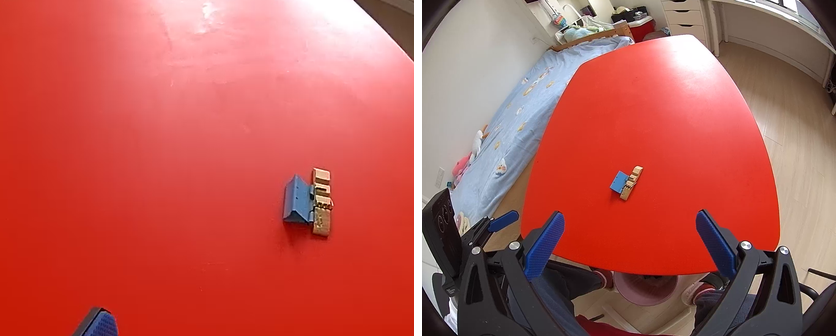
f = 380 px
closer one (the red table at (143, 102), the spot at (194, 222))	The spot at (194, 222).
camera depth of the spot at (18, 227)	23 centimeters.
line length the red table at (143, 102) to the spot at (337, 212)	18 centimeters.
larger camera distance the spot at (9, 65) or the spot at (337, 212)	The spot at (9, 65).
